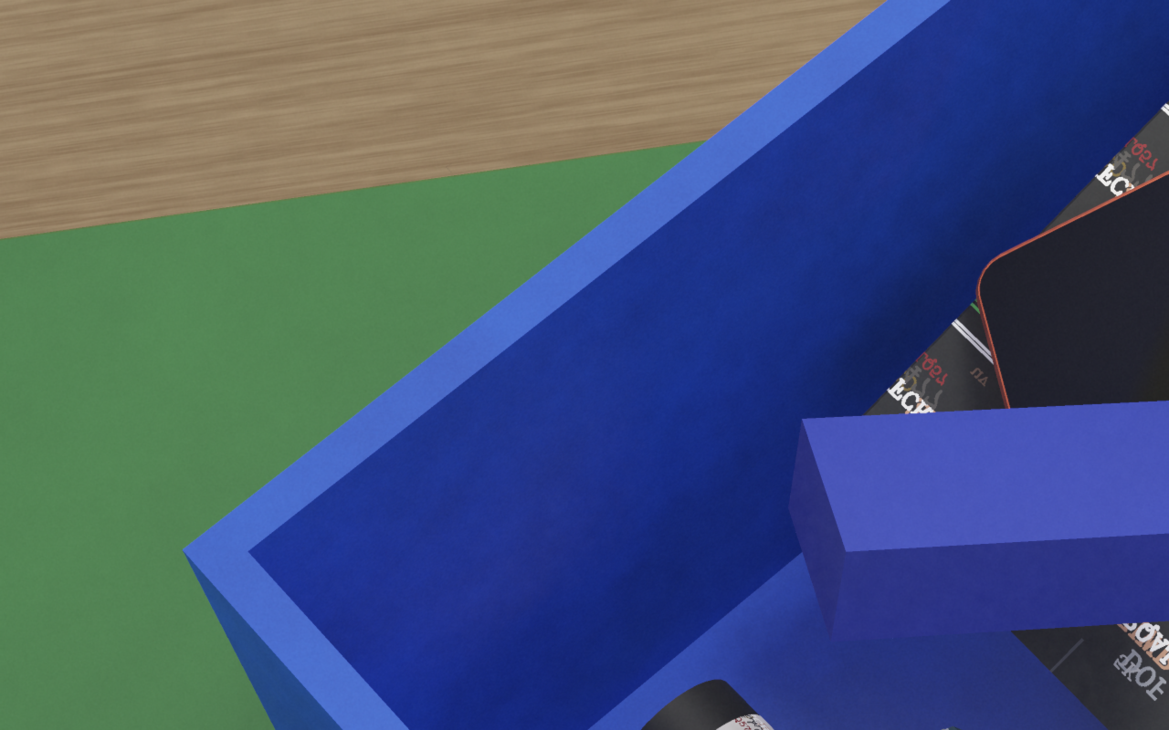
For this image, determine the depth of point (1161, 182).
82.5 centimeters

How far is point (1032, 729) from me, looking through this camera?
92.2 centimeters

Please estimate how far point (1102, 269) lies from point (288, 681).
24.4 centimeters

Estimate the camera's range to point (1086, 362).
81.9 centimeters

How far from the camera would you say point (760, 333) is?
84.1 centimeters

